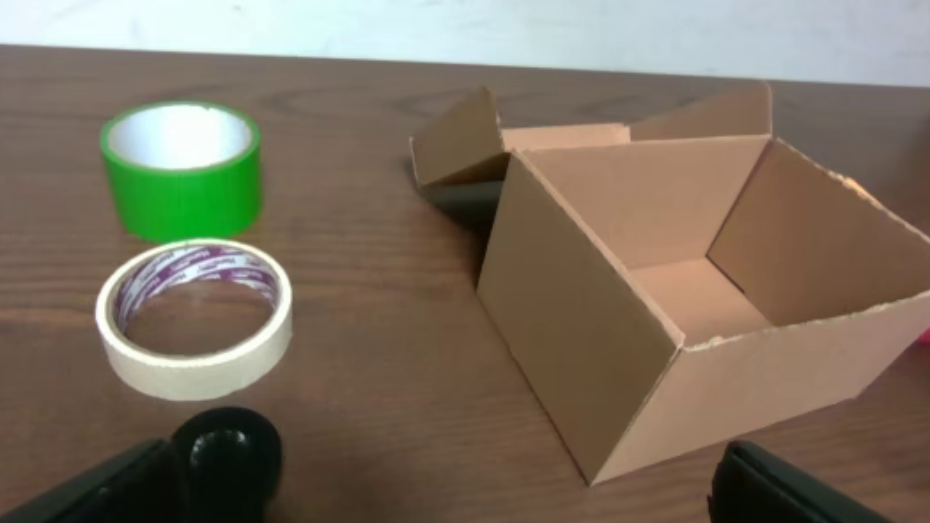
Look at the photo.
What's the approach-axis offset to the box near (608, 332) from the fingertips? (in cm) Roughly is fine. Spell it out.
thirteen centimetres
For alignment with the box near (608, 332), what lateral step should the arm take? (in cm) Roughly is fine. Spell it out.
right by seven centimetres
